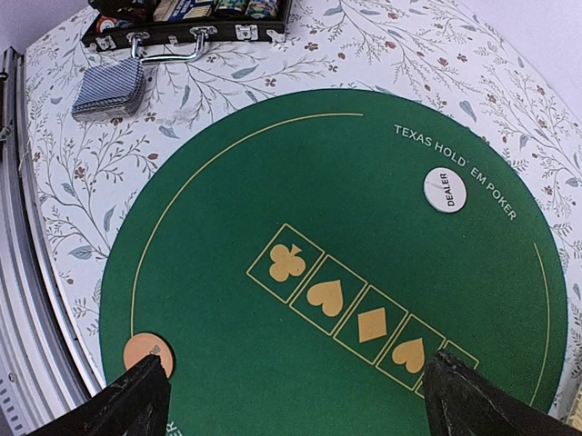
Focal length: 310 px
**Does the orange disc fall inside the left half of the frame?**
Yes

**Laying a cloth over one half of the frame, left or right, which half leaves the orange disc uncovered?**
Right

